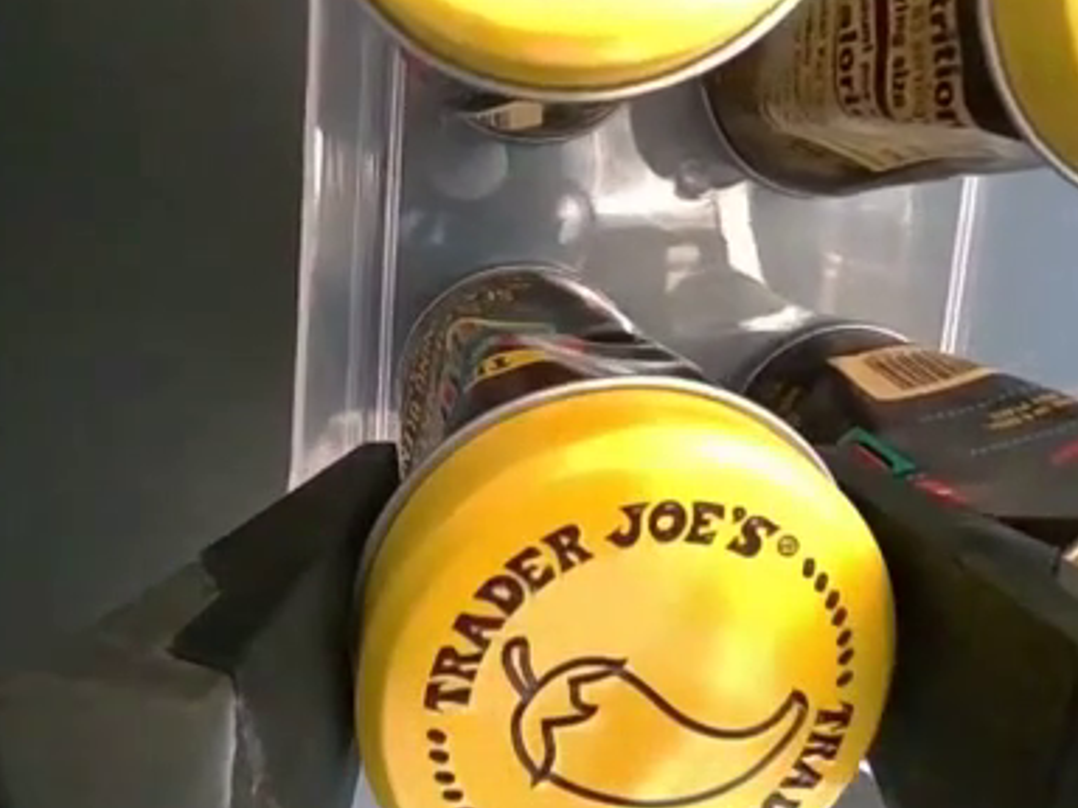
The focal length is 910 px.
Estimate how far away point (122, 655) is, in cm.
5.9
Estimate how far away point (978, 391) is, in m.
0.141
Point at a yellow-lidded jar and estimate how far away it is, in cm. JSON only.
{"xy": [619, 632], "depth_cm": 7.7}
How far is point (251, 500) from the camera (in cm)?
19.6
